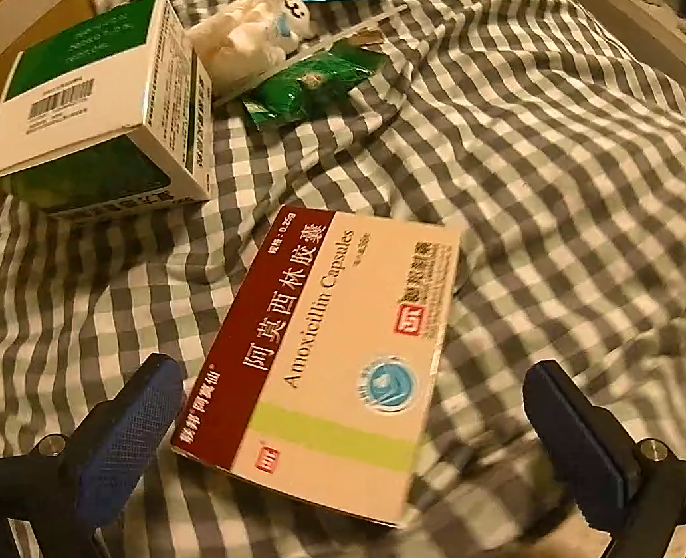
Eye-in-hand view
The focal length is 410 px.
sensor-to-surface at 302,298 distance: 14 cm.
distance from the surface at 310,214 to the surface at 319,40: 19 cm.
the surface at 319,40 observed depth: 27 cm.
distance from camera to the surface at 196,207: 19 cm.
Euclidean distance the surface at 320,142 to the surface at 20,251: 19 cm.
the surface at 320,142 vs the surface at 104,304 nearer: The surface at 104,304.
